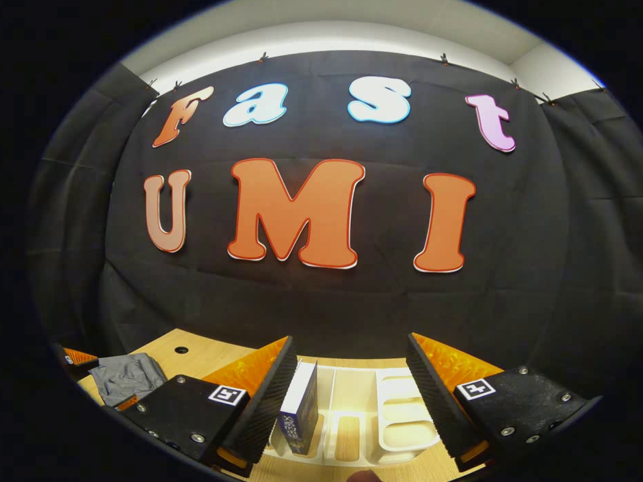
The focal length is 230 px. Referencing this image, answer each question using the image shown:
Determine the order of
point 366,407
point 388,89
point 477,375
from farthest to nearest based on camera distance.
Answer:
1. point 388,89
2. point 366,407
3. point 477,375

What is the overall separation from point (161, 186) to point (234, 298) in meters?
0.49

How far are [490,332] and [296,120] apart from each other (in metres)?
1.01

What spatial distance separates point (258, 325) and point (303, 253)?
31.5 cm

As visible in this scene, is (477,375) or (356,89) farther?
(356,89)

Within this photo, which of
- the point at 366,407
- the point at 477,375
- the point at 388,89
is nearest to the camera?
the point at 477,375

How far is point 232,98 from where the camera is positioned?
565 millimetres

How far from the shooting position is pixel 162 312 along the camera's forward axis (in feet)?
2.12

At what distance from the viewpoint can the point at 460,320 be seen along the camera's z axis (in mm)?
544

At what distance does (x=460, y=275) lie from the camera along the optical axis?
0.53 m

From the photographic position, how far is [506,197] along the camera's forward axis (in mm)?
486

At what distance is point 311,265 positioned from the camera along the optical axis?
560 mm

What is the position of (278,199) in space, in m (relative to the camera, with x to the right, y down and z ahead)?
(-0.112, -0.121, 0.544)

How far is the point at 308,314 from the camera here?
0.59 m

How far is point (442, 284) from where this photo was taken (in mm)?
534

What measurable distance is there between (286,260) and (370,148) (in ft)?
1.31

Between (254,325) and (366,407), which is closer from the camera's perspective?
(366,407)

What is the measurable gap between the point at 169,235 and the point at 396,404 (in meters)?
0.78

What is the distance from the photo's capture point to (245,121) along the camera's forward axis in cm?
55.3

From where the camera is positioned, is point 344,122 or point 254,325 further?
point 254,325

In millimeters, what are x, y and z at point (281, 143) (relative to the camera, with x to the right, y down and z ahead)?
(-115, -302, 539)

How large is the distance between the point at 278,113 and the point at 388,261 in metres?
0.58

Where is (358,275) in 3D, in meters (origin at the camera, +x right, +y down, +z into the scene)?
(0.096, 0.102, 0.554)
